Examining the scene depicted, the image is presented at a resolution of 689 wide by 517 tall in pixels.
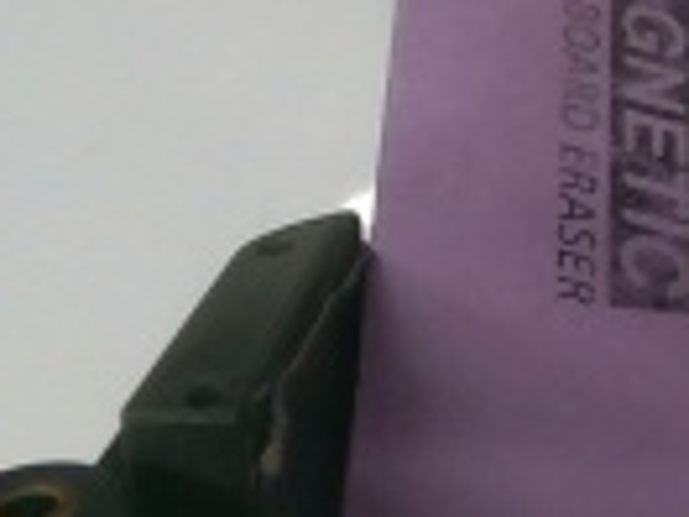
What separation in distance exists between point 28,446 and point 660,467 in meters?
0.132

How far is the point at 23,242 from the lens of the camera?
0.710ft

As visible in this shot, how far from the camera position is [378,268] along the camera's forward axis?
0.312 ft

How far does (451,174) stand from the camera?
97 millimetres

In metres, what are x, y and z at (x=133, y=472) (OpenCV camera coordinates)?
(-0.012, 0.013, 0.073)

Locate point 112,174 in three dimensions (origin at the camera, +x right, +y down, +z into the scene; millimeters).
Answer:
(-41, -15, 214)

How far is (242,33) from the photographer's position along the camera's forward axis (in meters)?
0.215

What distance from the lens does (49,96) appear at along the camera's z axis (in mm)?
233

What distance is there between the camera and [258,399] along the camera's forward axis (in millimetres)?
73

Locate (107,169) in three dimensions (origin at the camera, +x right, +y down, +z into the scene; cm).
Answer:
(-4.2, -1.6, 21.5)

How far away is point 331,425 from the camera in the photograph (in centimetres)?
8.6

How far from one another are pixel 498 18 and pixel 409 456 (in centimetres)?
4.2

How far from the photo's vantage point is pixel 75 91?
0.229 metres

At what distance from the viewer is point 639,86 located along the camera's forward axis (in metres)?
0.100
